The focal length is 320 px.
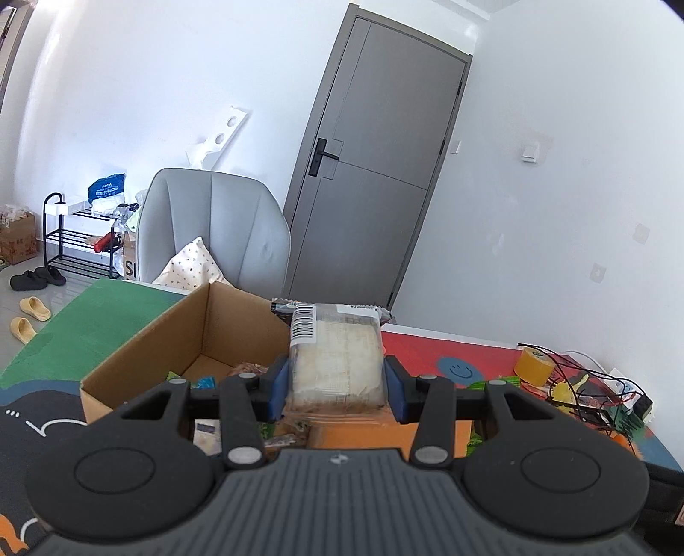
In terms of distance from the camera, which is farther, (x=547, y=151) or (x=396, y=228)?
(x=396, y=228)

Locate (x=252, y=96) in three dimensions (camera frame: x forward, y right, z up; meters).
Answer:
(1.524, -0.486, 1.079)

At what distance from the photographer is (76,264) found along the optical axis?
5.257 ft

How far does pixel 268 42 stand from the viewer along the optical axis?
1404 mm

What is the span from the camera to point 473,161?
4.941ft

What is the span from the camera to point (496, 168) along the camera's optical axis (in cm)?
130.9

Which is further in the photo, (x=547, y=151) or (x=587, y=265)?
(x=547, y=151)

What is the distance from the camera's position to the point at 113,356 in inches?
6.87

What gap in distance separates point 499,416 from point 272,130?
1853 millimetres

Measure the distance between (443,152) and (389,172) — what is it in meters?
0.388

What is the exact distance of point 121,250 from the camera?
1.570m

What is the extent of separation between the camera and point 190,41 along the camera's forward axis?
1.305 meters

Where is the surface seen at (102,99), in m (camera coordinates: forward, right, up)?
(1.317, -1.480, 1.175)

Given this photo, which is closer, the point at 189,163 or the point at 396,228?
the point at 189,163

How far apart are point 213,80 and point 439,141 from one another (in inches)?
56.15

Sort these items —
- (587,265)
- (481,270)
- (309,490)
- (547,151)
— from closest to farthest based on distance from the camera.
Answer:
(309,490), (587,265), (547,151), (481,270)

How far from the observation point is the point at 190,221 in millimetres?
787

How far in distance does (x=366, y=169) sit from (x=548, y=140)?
1078 mm

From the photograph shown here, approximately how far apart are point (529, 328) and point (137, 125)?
87.94 inches

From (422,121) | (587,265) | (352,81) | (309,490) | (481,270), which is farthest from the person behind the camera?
(422,121)

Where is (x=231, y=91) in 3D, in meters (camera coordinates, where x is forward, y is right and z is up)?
(1.491, -0.606, 1.107)

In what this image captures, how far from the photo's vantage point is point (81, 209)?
1437 millimetres

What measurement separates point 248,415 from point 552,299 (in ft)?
3.657
